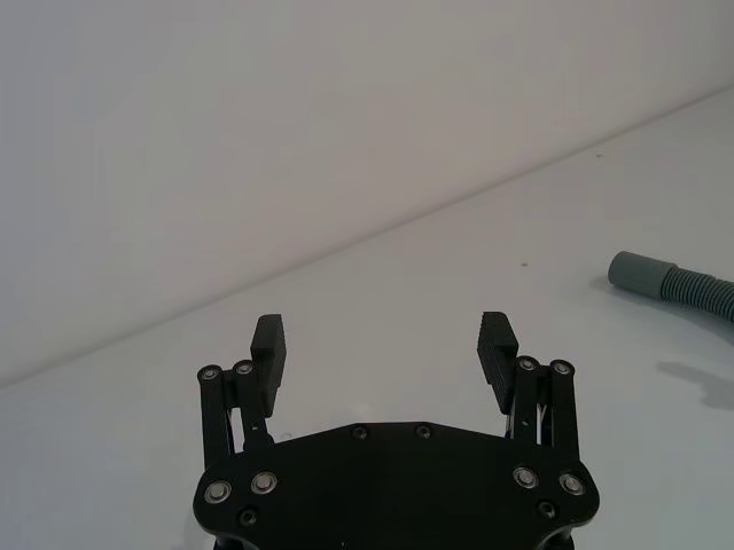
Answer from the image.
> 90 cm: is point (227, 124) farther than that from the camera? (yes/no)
No.
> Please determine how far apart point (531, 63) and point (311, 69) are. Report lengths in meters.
0.287 m.
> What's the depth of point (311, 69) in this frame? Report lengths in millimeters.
417 mm.
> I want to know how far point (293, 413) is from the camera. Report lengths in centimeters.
30.2 cm.
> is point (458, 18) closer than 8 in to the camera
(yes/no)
No.
